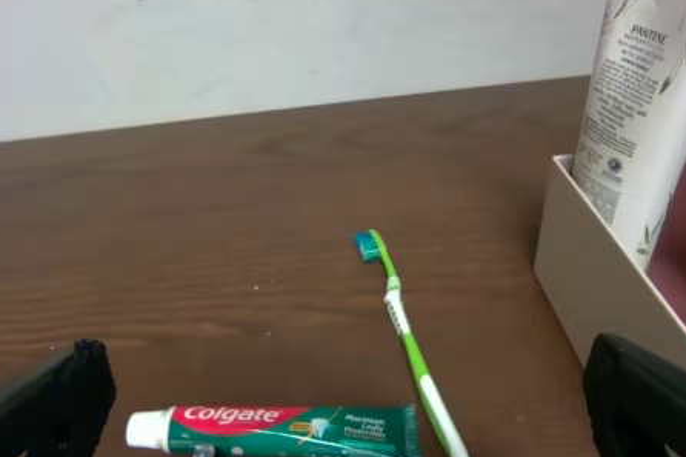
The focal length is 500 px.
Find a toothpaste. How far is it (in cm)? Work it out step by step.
Location: (337, 431)
Edge pixels: (126, 433), (416, 433)
Size in pixels = 416 - 126 = 290 px
Real size ≈ 14.8 cm
Distance = focal length × real size / size in pixels = 500 × 14.8 / 290 = 25.5 cm
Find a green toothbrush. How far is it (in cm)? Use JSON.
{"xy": [371, 245], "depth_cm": 37.5}
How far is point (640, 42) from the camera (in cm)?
23.2
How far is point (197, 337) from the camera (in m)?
0.325
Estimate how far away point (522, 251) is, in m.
0.369
